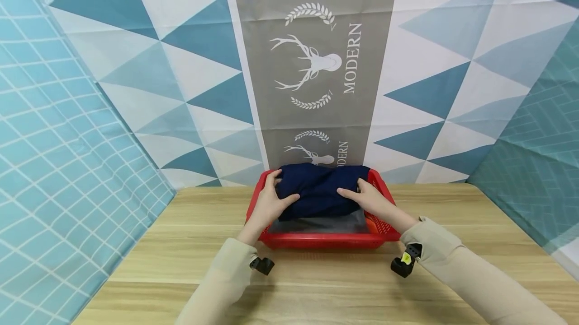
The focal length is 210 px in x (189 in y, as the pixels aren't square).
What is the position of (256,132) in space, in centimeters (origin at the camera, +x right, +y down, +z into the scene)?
(-10.7, -9.4, 59.9)

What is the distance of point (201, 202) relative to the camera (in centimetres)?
69.8

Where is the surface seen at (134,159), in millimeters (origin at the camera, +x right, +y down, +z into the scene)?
(-463, -10, 609)

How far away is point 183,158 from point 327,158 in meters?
0.46

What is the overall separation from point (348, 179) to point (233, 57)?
39.6cm

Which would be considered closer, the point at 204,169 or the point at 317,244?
the point at 317,244

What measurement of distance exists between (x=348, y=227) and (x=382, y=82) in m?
0.39

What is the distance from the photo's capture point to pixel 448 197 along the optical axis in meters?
0.63

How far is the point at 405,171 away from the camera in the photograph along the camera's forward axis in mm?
675

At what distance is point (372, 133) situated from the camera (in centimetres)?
58.4

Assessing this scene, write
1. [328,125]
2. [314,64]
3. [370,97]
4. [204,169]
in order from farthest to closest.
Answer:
[204,169]
[328,125]
[370,97]
[314,64]

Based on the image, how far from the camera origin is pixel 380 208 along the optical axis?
1.251ft

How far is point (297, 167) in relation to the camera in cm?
49.9

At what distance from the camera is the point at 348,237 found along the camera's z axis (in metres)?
0.47

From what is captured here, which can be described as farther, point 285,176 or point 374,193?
point 285,176

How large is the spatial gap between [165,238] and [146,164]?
25.5cm

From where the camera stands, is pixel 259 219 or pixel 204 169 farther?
pixel 204 169

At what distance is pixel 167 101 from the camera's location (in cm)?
54.3

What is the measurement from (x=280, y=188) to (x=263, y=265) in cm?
16.7

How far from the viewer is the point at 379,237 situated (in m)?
0.46

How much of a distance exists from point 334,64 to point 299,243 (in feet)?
1.51

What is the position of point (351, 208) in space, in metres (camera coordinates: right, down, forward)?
(0.123, 0.111, 0.454)

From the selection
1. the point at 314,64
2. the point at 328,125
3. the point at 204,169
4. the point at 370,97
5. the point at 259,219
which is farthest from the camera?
the point at 204,169
